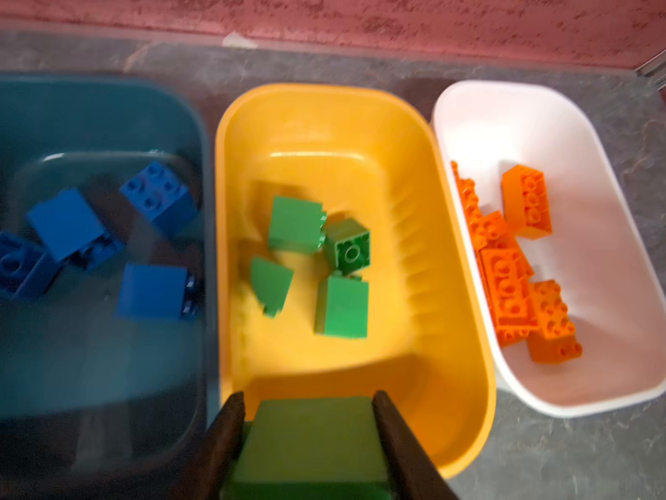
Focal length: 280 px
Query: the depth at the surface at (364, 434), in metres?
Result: Roughly 0.076 m.
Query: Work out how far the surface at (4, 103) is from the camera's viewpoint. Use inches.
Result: Maybe 6.2 in.
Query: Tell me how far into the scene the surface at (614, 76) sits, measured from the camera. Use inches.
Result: Roughly 16.9 in.
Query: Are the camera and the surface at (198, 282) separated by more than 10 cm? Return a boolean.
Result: true
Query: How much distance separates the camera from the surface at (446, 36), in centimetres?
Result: Around 35.9 cm.
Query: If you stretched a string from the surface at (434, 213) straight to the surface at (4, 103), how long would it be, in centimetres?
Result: About 29.9 cm.
